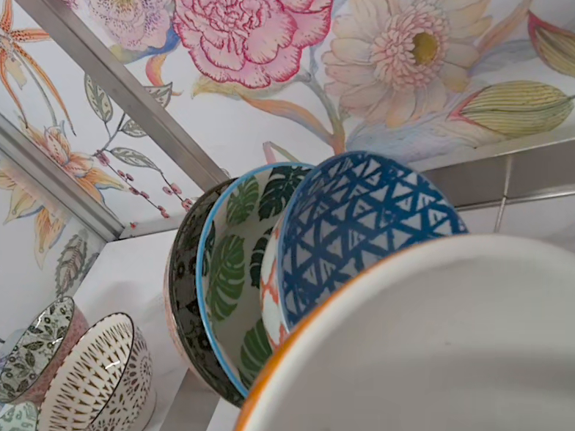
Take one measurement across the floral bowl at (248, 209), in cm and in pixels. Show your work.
Actual size ~ 9.2 cm
Edge pixels: (220, 363), (264, 166)
Size in pixels = sqrt((264 - 220)**2 + (363 - 166)**2) = 202 px
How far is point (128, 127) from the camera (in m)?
0.582
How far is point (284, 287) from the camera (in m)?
0.179
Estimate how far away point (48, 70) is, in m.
0.573
